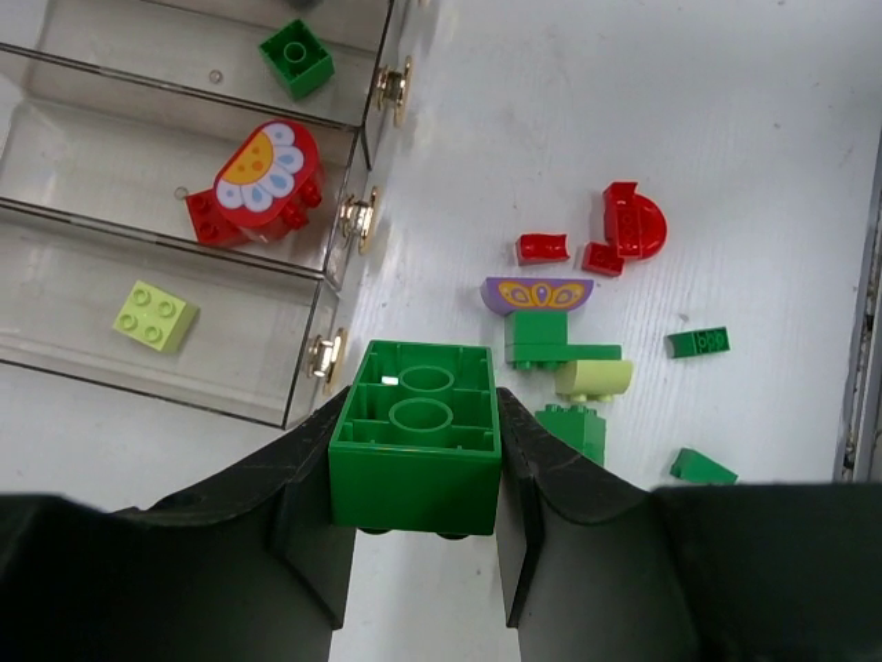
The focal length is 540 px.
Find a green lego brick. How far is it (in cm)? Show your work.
Location: (155, 317)
Edges: (143, 342), (167, 294)
Apparent size = √((167 − 143)² + (342 − 294)²) = 54 px
Real size ≈ 3.0 cm
Distance from the camera = focal length × real size / apparent size = 540 × 3.0 / 54 = 30.0 cm
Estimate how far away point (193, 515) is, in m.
0.06
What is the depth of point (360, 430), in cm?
11.1
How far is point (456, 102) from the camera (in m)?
0.35
